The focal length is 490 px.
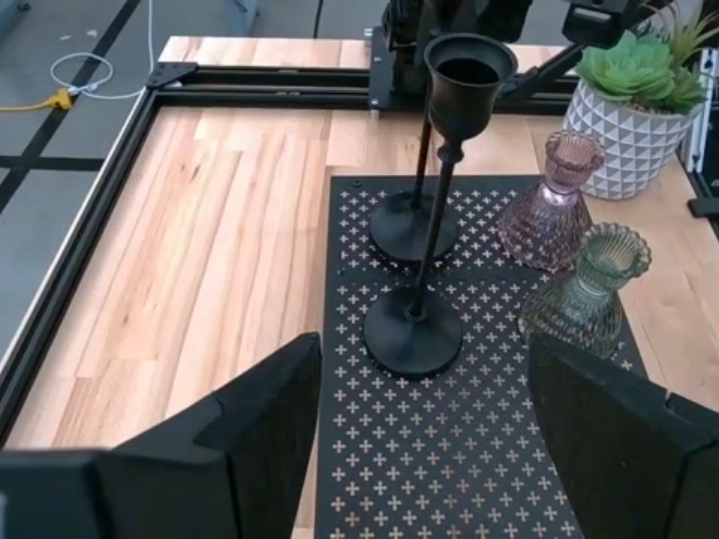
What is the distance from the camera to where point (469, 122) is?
0.645 feet

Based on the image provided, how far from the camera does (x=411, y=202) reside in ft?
1.273

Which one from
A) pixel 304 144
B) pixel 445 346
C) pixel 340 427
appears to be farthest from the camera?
pixel 304 144

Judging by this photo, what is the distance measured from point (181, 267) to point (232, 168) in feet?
0.531

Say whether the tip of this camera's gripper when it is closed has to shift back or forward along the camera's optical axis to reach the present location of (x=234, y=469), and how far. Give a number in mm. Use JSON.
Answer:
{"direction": "back", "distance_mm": 48}

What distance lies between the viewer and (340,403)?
1.004ft

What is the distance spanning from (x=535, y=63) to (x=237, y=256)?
22.26 inches

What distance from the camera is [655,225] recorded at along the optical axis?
0.567 metres

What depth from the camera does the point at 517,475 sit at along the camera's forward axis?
0.279m

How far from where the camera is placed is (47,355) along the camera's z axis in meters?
0.481

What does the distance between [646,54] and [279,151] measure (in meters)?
0.445

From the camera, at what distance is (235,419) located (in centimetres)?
6.8

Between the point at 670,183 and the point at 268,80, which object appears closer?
the point at 670,183

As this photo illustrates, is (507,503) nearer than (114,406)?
Yes

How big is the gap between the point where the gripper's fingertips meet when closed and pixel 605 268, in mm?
192

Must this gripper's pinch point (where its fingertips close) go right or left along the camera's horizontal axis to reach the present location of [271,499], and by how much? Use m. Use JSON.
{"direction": "left", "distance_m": 0.029}

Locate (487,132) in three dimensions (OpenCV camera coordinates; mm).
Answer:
(180, -192, 671)

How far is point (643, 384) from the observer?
0.075m

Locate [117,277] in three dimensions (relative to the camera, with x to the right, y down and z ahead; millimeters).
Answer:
(-261, 9, 536)

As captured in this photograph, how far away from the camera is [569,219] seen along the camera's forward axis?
13.54 inches

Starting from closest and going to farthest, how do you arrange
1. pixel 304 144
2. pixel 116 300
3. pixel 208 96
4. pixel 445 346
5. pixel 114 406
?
pixel 445 346, pixel 114 406, pixel 116 300, pixel 304 144, pixel 208 96

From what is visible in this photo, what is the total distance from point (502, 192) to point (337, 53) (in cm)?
48.8

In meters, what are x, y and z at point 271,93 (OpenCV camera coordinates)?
(-0.126, -0.255, 0.711)

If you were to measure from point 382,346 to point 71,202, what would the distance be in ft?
6.005

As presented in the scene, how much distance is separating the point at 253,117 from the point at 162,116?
0.129 meters

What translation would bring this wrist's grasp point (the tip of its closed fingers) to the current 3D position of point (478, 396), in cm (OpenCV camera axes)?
(6.1, 6.1, 20.0)

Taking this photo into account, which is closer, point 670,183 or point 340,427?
point 340,427
